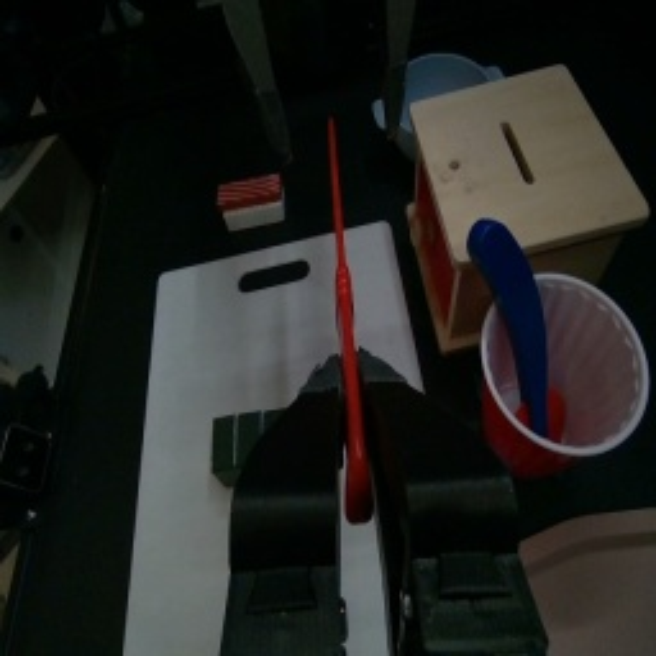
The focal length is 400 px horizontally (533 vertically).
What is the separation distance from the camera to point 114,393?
41.6 centimetres

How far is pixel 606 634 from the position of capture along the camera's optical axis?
0.284 metres

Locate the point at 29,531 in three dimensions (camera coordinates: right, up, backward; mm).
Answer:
(-276, -139, -364)

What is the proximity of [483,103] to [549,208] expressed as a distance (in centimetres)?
10.5

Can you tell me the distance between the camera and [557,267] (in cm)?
31.8

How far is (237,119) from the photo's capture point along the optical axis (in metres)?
0.579

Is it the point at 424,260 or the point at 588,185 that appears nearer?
the point at 588,185

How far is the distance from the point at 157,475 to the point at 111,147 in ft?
1.325

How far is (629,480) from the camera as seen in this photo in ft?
1.073

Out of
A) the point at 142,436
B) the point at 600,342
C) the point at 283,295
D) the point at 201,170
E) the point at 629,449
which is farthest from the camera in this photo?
the point at 201,170

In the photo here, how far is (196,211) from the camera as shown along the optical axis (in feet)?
1.680

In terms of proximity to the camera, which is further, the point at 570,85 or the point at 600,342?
the point at 570,85

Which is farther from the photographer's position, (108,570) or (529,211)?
(108,570)

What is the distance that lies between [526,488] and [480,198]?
0.601ft

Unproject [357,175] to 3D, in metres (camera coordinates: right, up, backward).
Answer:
(0.034, 0.145, -0.505)

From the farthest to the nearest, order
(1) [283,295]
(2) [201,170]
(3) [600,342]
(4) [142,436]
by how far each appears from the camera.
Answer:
(2) [201,170]
(1) [283,295]
(4) [142,436]
(3) [600,342]

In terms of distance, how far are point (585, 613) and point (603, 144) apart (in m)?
0.272

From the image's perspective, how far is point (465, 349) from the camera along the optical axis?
381 millimetres

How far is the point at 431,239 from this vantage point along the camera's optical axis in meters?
0.381

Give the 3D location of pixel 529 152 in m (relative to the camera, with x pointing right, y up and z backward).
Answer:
(0.164, 0.109, -0.328)

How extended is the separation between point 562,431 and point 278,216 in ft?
1.122

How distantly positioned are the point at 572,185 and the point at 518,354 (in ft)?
0.381

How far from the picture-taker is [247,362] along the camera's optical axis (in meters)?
0.412
